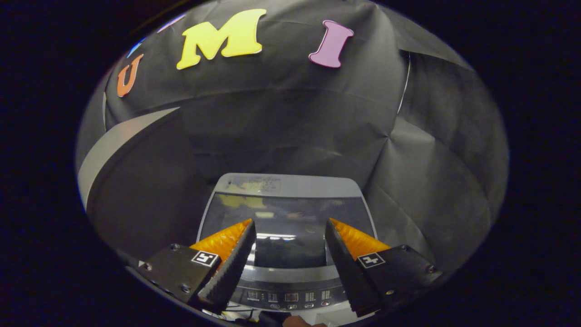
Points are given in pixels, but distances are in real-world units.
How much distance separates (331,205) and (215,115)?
1.962 ft

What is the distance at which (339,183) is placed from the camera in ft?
0.983

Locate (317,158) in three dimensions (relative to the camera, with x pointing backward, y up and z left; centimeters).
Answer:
(-76.4, 4.3, -12.2)

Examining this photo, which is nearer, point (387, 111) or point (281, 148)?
point (387, 111)

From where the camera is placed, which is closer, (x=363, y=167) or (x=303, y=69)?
(x=303, y=69)

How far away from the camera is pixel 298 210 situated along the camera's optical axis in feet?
0.842

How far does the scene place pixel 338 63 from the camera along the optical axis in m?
0.424

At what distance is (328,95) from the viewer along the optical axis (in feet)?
1.766

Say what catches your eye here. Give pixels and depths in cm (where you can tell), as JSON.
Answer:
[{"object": "control panel", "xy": [290, 296]}, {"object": "pale grey curved band", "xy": [118, 136]}, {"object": "grey top-loading washing machine", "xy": [290, 186], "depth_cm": 29.3}]

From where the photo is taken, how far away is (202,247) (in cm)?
7.8

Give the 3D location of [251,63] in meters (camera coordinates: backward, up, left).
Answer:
(-0.389, 0.429, 0.160)

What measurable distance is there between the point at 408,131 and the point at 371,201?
0.447 metres

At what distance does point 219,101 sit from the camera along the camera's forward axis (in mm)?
488

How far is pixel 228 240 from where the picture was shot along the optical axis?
0.327 ft

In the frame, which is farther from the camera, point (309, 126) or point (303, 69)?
point (309, 126)

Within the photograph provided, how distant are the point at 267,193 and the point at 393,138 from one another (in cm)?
59.3

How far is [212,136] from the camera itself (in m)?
0.614

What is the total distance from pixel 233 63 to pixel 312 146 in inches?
22.79
